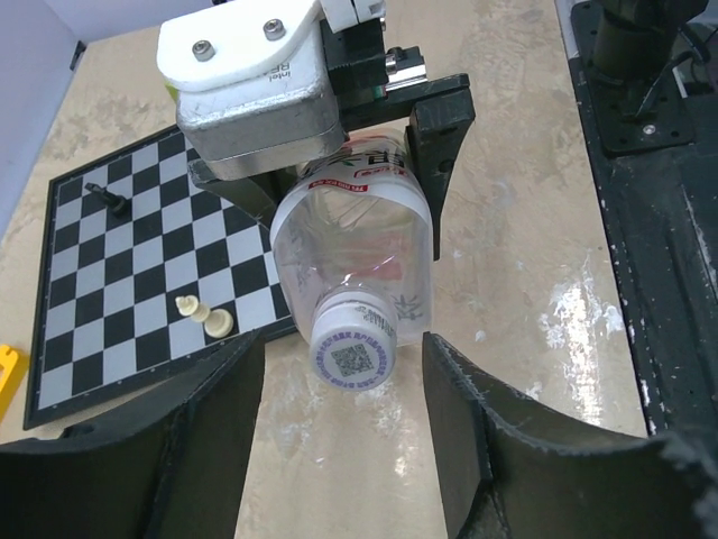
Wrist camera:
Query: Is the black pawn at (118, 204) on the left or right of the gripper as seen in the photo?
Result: left
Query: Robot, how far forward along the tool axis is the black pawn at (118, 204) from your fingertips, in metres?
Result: 0.30 metres
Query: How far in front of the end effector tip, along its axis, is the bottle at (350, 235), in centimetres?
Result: 5 centimetres
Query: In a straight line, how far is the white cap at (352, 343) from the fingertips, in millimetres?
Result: 7 millimetres
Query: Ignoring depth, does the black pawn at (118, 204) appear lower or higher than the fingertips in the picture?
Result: higher
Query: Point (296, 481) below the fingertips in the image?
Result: yes
